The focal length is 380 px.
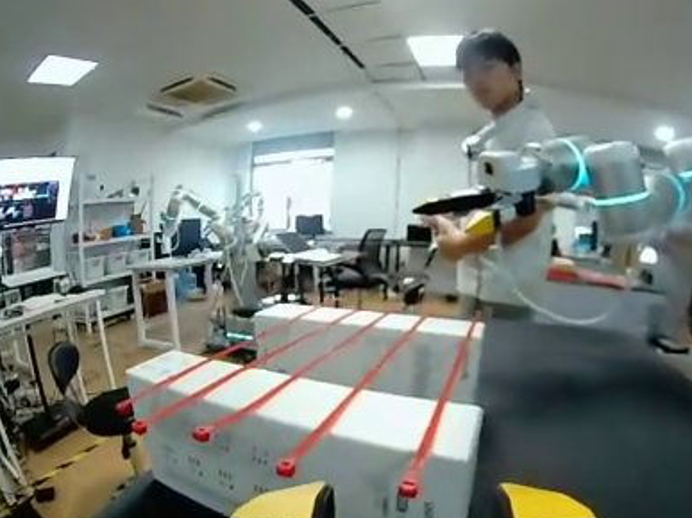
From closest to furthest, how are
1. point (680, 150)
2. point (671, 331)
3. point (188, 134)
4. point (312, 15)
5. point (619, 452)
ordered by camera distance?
point (619, 452) → point (680, 150) → point (671, 331) → point (312, 15) → point (188, 134)

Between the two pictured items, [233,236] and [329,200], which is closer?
[233,236]

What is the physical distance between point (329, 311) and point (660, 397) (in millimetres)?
500

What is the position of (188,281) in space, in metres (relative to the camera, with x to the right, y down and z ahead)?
(-2.370, 0.249, 5.350)

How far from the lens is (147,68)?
2.94 meters

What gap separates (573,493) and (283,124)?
5.54 m

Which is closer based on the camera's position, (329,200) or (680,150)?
(680,150)

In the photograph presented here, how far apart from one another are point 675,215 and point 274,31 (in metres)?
3.05

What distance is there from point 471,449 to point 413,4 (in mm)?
2889

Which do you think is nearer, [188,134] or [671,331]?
[671,331]

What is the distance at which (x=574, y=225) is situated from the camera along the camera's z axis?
15.266ft

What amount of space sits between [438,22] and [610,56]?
150.5cm

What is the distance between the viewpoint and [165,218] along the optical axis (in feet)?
9.13

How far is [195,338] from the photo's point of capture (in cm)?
332.3

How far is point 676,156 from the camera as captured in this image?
2.028 ft

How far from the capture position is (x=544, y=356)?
1.934ft

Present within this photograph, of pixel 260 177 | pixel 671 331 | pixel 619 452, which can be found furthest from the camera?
pixel 260 177

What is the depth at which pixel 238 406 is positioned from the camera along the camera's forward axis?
22.1cm

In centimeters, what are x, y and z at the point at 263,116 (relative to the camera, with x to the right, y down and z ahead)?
(-116.5, -194.4, 484.1)

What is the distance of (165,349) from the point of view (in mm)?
2974

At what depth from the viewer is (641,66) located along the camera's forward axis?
231.5cm

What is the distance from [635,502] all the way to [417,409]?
0.23 m

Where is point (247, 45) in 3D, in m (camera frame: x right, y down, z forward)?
(-0.928, -1.882, 2.871)
